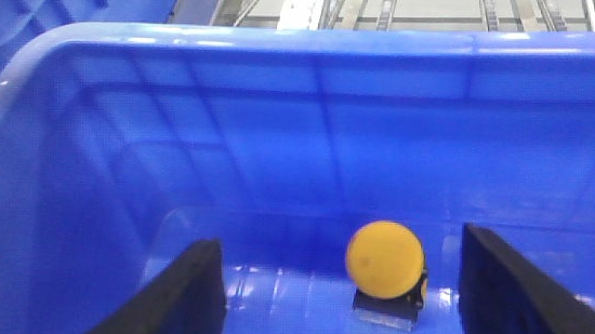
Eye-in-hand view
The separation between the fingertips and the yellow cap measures 15.2cm.
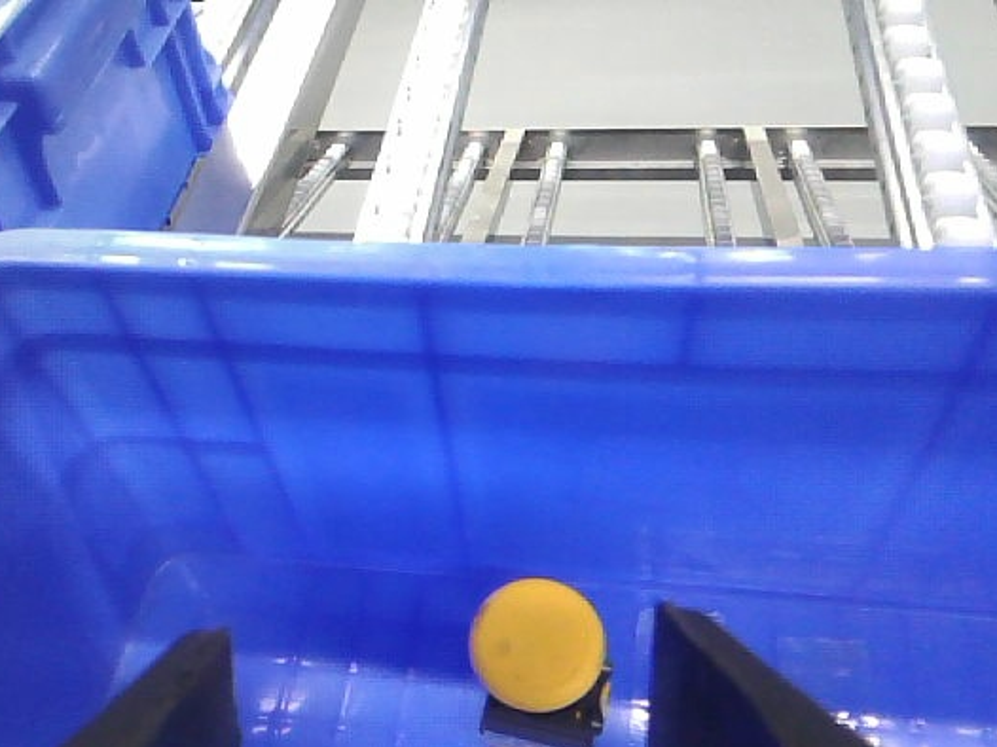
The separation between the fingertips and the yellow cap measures 15.6cm.
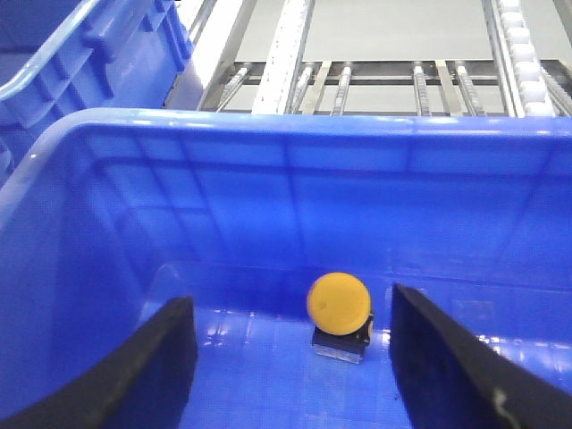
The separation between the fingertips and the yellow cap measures 15.5cm.
